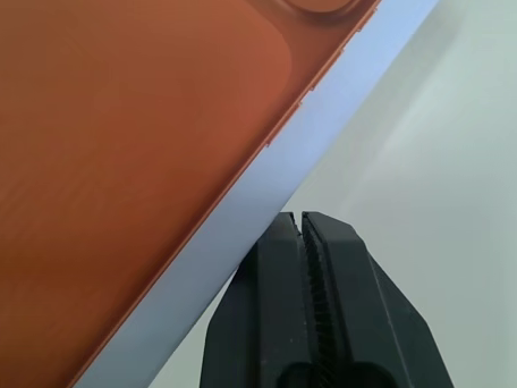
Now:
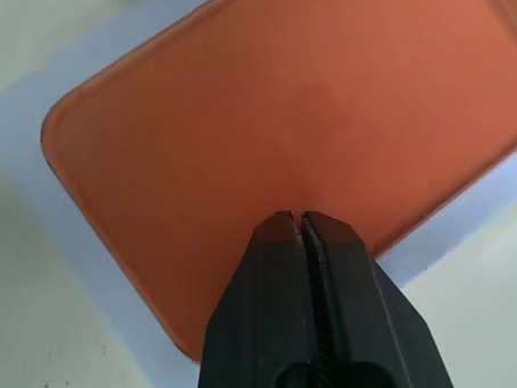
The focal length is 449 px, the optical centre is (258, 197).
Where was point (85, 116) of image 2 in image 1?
out of view
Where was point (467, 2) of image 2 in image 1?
out of view
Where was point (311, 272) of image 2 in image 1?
on the gripper
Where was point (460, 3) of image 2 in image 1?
out of view
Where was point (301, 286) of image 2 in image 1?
on the gripper
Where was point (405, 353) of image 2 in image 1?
on the gripper
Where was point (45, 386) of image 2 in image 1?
out of view
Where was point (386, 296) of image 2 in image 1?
on the gripper
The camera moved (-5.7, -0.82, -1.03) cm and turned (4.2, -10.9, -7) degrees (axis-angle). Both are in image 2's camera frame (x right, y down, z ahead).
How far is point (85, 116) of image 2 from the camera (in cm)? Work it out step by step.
Same point in image 1: out of view, so can't triangulate
Depth ≈ 9.8 cm
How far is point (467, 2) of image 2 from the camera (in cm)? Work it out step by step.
Same point in image 1: out of view, so can't triangulate
Depth ≈ 11.4 cm
